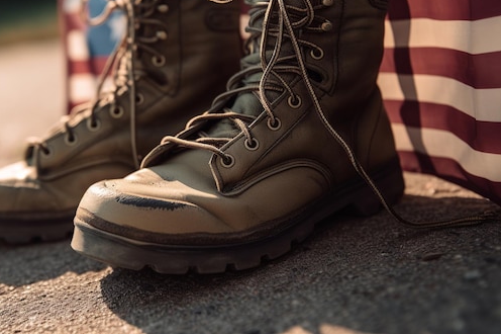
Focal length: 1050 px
<question>Work out how far the boot sole at (x=232, y=252) is from the camera's viewpoint. (in cm) Digits only.</question>
<answer>86.1</answer>
<question>Now find how far the boot sole at (x=232, y=252) is from pixel (x=263, y=87). (in cm) Digits only.</question>
<answer>14.2</answer>
<question>is the camera less than 66 cm away from pixel (x=280, y=114)
Reply YES or NO.</question>
<answer>NO</answer>
